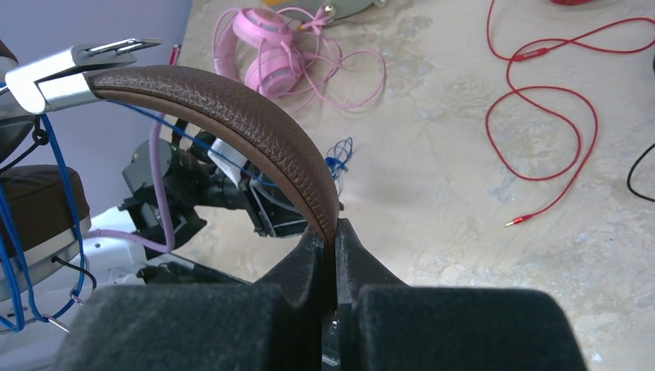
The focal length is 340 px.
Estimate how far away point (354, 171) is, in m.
0.59
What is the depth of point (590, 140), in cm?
44.9
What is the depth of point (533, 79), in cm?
48.7
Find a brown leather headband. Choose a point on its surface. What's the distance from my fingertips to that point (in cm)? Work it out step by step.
Where the fingertips would meet: pixel (330, 225), depth ~ 15.0 cm
Brown leather headband: pixel (183, 92), depth ~ 10.1 cm
Ahead = object depth - fingertip depth = 10.1 - 15.0 = -4.9 cm
Right of the fingertips ~ -4.4 cm
Down from the fingertips ~ -4.5 cm
Straight-line distance = sqrt(ahead**2 + right**2 + down**2) = sqrt((-4.9)**2 + (-4.4)**2 + (-4.5)**2) = 8.0 cm
